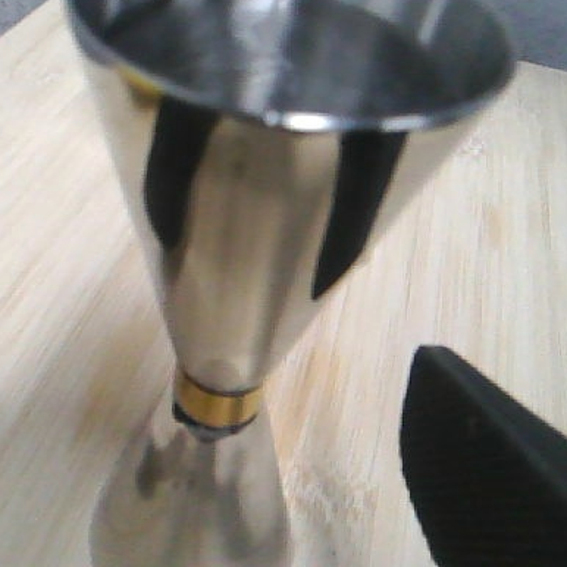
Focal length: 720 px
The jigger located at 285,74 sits 5.2 centimetres from the gripper's fingertips.
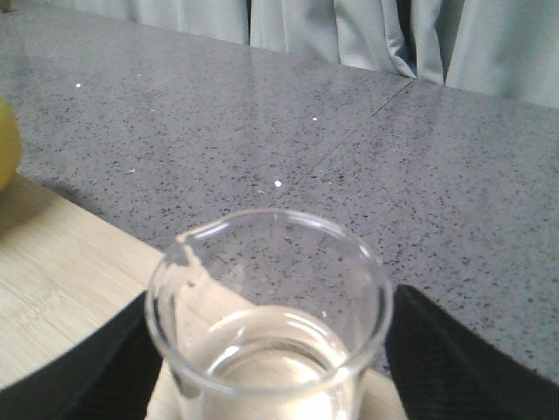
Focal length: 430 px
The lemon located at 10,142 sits 15.2 centimetres from the gripper's fingertips.
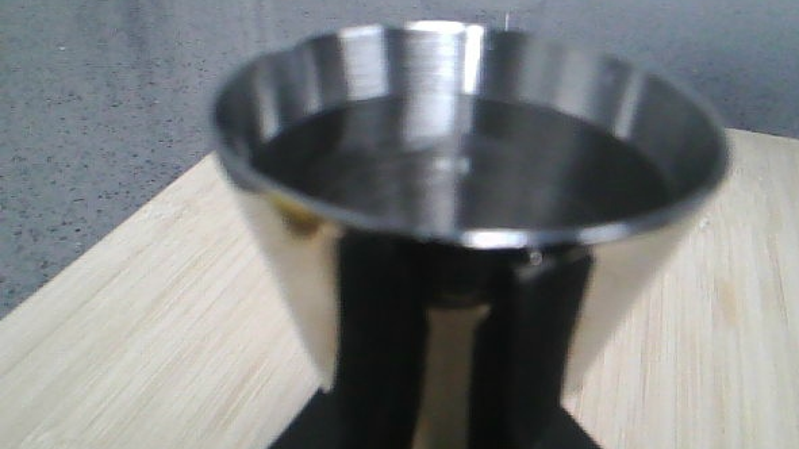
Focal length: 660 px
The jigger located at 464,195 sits 3.4 centimetres from the gripper's fingertips.
